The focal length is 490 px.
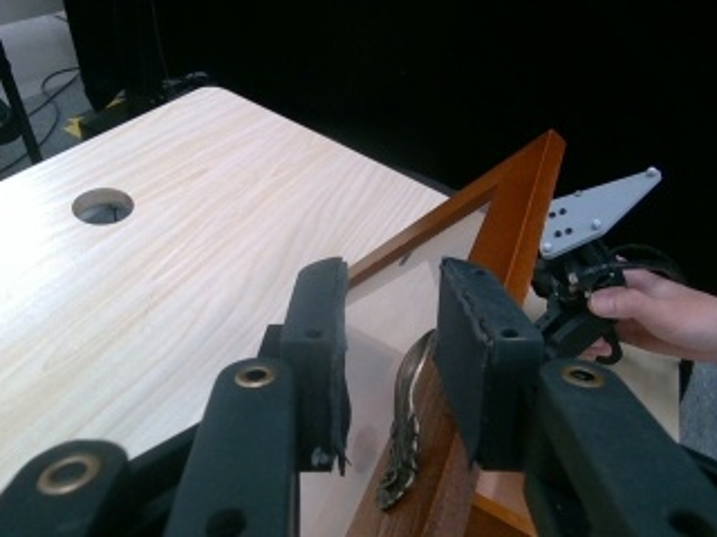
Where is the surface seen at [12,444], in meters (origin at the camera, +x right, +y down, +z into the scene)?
(-0.204, 0.104, 0.278)

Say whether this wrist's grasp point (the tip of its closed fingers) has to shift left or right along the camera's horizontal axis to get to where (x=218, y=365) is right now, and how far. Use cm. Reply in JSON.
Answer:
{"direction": "left", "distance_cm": 10.7}

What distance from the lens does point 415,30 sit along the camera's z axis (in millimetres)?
940

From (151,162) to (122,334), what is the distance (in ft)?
0.68

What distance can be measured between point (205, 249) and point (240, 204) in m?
0.07

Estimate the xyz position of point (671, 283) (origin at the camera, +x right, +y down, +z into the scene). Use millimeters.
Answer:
(236, 11, 371)

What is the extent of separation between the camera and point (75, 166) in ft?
1.47

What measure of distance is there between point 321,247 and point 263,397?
390mm

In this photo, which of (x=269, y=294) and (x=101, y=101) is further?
(x=101, y=101)

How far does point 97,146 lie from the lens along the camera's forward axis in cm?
47.6

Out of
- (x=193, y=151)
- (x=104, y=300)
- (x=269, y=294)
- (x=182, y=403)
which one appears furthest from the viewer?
(x=193, y=151)

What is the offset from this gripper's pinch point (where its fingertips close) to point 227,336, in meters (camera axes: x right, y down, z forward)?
(-0.106, 0.044, 0.251)

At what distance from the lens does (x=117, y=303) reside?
36.0cm

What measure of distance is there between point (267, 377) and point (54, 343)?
323mm

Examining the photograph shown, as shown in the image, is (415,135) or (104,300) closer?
(104,300)

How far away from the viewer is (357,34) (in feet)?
3.34

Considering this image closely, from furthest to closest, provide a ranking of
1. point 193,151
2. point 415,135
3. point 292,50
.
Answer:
point 292,50, point 415,135, point 193,151

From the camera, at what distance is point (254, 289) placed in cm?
40.1

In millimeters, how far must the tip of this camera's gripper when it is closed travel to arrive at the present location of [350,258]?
341

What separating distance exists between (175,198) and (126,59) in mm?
1164

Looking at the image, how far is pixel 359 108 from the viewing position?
1.10 meters

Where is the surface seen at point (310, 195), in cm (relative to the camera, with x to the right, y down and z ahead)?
(-5.0, -7.5, 50.2)

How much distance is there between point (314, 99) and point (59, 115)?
942mm

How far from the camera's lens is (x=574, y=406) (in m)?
0.07

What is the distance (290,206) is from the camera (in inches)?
19.04

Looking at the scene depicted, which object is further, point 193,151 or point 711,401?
point 711,401

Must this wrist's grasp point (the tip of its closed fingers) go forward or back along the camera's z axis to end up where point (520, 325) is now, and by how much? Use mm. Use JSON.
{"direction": "back", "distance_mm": 34}
